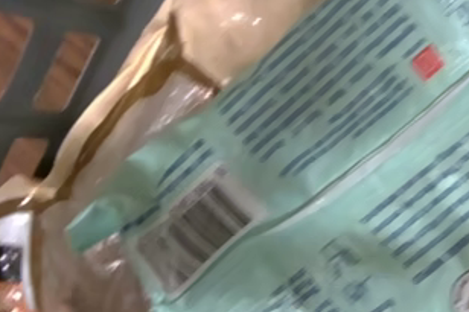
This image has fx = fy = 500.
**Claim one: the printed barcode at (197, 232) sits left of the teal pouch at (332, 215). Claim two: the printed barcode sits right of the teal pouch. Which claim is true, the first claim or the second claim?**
the first claim

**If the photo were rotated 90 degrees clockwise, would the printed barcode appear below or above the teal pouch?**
above

